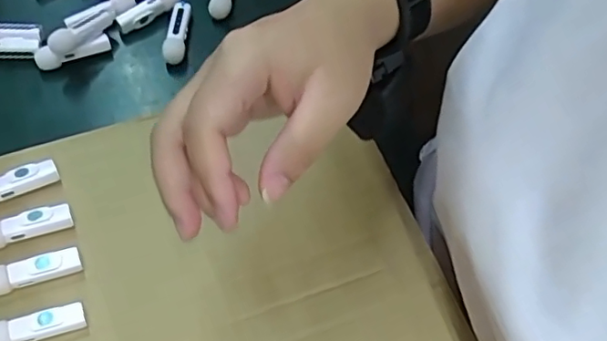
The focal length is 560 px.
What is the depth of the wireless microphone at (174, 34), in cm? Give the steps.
Edges: (181, 1), (172, 66)
Real span across the view ≈ 6.0 cm
Span in the image = √((181 - 172)² + (66 - 1)²) = 66 px
Depth = focal length × real span / span in the image = 560 × 6.0 / 66 = 50.9 cm
